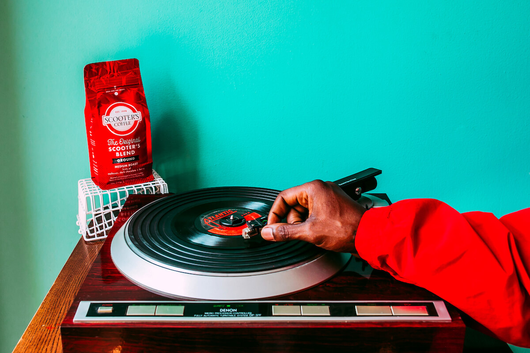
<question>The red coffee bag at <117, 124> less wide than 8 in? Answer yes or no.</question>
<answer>yes</answer>
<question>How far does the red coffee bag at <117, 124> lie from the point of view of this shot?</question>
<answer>about 32.9 in</answer>
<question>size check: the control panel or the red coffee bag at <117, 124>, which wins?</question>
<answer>the control panel</answer>
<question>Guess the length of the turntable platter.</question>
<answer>about 11.3 in</answer>
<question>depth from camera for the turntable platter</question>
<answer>about 25.3 in</answer>
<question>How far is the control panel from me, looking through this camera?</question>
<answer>about 21.5 in</answer>
